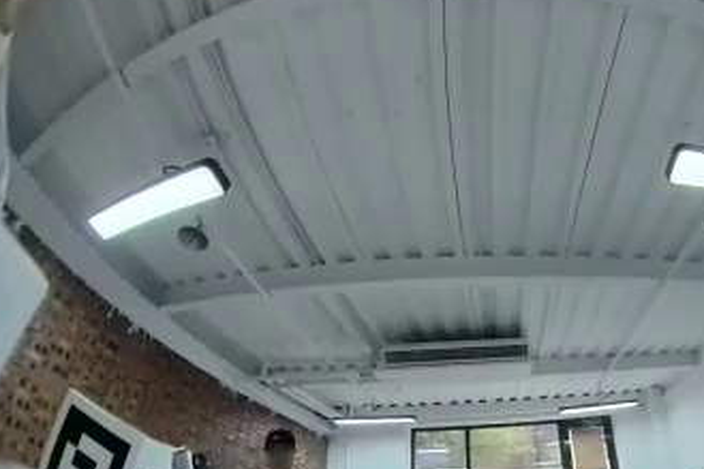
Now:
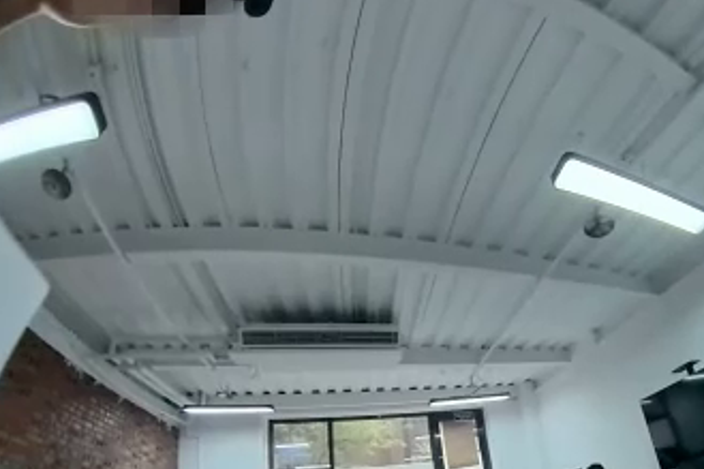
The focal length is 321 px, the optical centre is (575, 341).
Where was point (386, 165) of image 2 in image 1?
[506, 189]
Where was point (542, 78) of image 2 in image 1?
[638, 81]
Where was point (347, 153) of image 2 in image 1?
[469, 182]
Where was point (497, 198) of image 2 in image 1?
[614, 205]
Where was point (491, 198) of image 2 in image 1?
[607, 206]
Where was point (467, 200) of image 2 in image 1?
[585, 211]
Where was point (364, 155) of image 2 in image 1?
[485, 182]
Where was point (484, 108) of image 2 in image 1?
[588, 120]
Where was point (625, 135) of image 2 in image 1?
out of view
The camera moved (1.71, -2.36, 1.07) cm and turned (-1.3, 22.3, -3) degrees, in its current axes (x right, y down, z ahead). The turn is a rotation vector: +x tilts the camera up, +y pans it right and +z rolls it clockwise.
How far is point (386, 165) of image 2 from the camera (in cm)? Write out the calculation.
Match in image 1: (506, 189)
Lens distortion: too large to triangulate
Depth by eye ~ 160.4 cm
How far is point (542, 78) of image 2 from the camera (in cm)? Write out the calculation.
Match in image 1: (638, 81)
Lens distortion: too large to triangulate
Depth by eye ~ 142.7 cm
